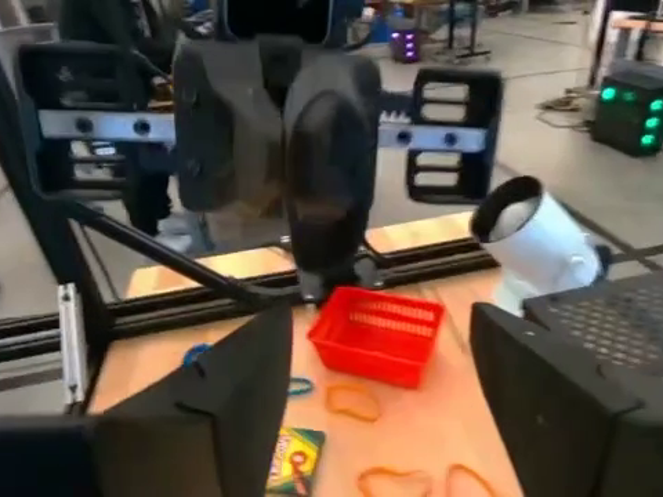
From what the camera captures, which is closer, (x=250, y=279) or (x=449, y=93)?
(x=449, y=93)

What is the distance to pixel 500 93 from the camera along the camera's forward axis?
0.181 m

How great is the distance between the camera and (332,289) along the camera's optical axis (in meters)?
0.687

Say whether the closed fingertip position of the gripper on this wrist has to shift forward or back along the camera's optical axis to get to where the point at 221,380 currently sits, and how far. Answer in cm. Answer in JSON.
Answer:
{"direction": "back", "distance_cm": 4.2}

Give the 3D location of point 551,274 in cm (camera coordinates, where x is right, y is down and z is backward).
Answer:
(27.6, 3.2, -55.3)

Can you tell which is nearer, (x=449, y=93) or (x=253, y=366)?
(x=253, y=366)

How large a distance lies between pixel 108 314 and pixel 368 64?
2.071 ft

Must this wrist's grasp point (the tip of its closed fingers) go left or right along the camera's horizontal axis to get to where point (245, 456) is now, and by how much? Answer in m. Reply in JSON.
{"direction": "left", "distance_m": 0.027}

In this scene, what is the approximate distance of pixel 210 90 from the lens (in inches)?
5.94

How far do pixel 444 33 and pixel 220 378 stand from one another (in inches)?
261.90

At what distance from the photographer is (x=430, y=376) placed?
555 mm

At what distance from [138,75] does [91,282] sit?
20.91 inches

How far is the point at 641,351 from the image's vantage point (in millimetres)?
360

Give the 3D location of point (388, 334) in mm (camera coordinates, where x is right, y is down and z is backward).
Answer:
(79, 118, -614)

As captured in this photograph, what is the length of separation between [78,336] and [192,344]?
14.6 centimetres

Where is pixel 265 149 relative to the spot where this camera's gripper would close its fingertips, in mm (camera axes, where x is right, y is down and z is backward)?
(-30, -42, -2)

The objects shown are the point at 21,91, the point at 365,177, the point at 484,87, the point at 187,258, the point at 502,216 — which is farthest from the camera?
the point at 187,258

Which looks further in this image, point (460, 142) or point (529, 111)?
point (529, 111)

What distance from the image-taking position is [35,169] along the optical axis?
6.52 inches

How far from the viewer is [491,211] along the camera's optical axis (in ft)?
1.989

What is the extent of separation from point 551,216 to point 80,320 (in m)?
0.624

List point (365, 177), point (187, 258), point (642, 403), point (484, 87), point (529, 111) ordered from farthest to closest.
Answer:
point (529, 111) > point (187, 258) > point (484, 87) > point (365, 177) > point (642, 403)

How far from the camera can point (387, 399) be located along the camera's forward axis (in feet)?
1.747

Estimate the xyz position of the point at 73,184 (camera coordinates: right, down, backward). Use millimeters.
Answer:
(-102, -26, -180)

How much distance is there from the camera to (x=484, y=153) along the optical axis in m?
0.187

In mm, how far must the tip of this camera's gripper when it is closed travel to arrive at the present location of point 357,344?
508

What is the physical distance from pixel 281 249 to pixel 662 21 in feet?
11.572
